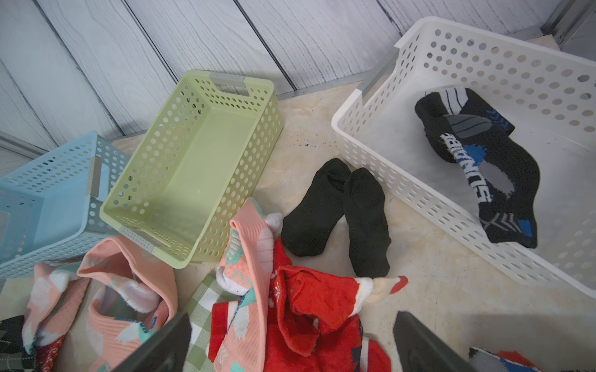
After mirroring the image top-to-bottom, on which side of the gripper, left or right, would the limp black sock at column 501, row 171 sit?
right
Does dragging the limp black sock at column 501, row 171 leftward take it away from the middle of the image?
no
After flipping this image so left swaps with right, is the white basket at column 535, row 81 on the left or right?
left
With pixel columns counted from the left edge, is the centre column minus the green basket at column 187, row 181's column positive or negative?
positive
